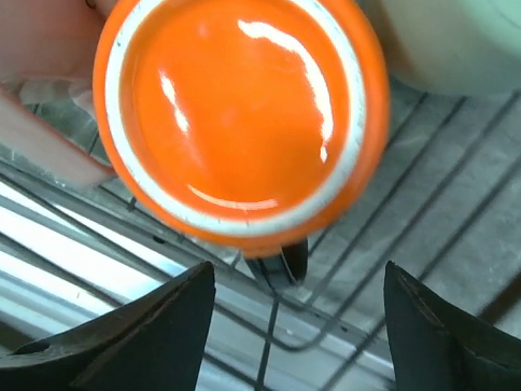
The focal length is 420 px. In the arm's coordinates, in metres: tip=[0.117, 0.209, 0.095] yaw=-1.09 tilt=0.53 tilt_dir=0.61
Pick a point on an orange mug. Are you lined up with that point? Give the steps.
Orange mug: pixel (241, 101)
Spot straight below the gripper: (305, 244)
Error right in the image ≈ -0.011 m
Error up in the image ≈ 0.060 m
Image right, in the arm's axes = (cos(yaw), sin(yaw)) = (cos(-1.09), sin(-1.09)) = (0.462, -0.887)
Image up, in the arm's axes = (-sin(yaw), cos(yaw)) = (0.887, 0.462)
Move = error right × image right + error up × image up = -0.011 × (0.462, -0.887) + 0.060 × (0.887, 0.462) = (0.048, 0.037) m
Goal = tip + move = (0.117, 0.209) + (0.048, 0.037) = (0.165, 0.246) m
Distance to move = √(0.048² + 0.037²) = 0.061 m
Lined up (within 0.02 m)? 0.061 ≥ 0.02, so no
